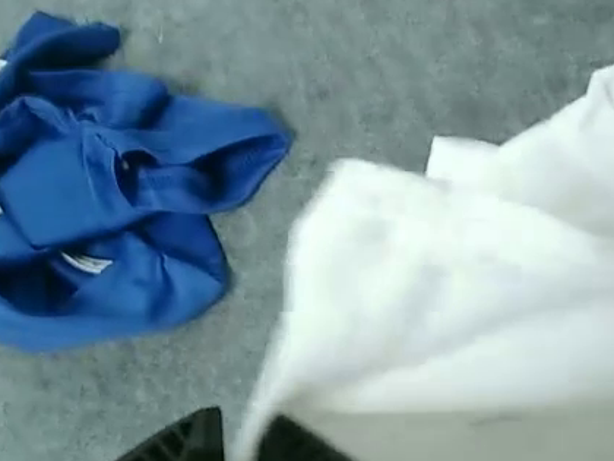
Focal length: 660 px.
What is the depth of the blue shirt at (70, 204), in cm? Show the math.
True size ≈ 13.0 cm
Edges: (9, 344), (129, 72)
Apparent size = √((129 − 9)² + (344 − 72)²) = 297 px
Depth = focal length × true size / apparent size = 660 × 13.0 / 297 = 28.9 cm
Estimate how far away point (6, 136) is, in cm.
30.5
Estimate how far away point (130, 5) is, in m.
0.325
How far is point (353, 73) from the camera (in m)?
0.286
